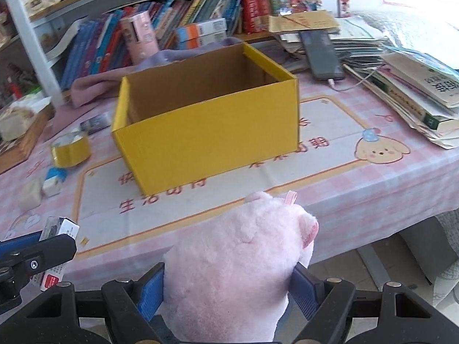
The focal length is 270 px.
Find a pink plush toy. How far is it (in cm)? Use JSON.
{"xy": [237, 274], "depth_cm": 11.5}
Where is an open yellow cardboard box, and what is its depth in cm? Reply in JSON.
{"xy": [207, 138], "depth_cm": 34.2}
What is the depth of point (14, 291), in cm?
9.2
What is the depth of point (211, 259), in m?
0.12
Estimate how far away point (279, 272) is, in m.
0.12
